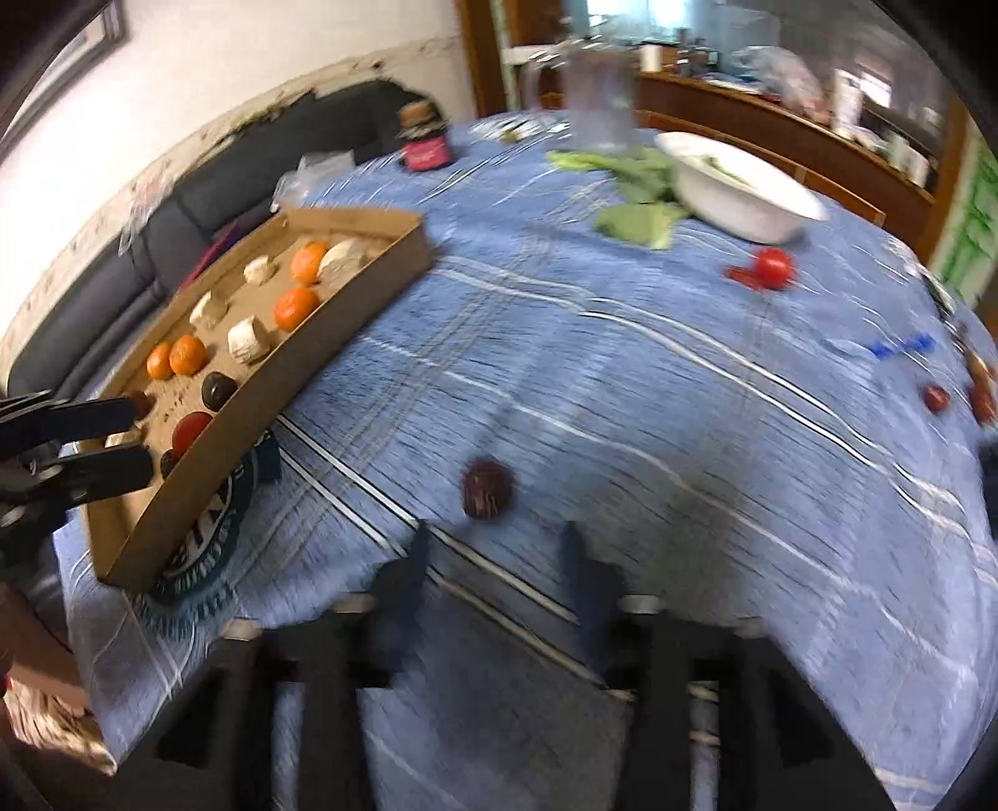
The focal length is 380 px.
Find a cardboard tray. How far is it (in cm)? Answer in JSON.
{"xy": [350, 319], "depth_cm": 20.8}
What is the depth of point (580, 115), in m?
0.29
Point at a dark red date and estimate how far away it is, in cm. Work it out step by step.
Location: (487, 488)
Endpoints: (488, 456), (488, 521)
Size in pixels = 521 − 456 = 65 px
Actual size ≈ 2.6 cm
Depth = focal length × actual size / size in pixels = 380 × 2.6 / 65 = 15.2 cm
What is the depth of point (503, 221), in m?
0.27
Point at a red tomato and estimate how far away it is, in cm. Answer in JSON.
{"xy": [191, 429], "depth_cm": 16.7}
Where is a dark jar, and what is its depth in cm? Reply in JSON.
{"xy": [426, 139], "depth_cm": 33.9}
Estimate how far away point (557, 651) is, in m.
0.12
